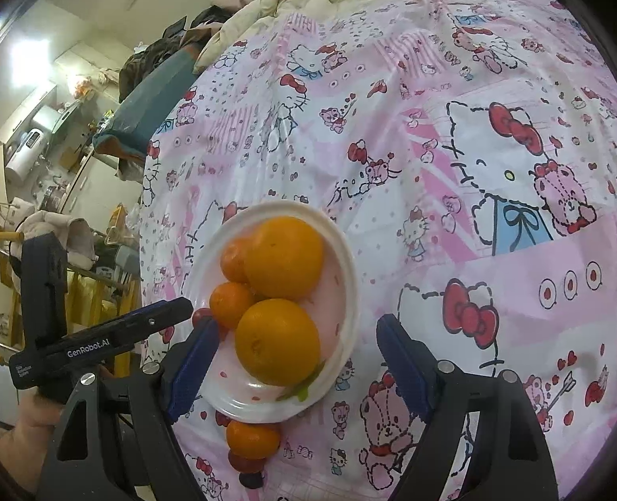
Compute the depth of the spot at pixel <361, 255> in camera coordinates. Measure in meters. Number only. 0.182
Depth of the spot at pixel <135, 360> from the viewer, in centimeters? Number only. 112.5
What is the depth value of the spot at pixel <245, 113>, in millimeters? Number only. 352
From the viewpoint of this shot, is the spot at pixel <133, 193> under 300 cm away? Yep
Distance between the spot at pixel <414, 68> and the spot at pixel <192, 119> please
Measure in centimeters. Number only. 38.4
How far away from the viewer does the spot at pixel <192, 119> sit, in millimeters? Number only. 378
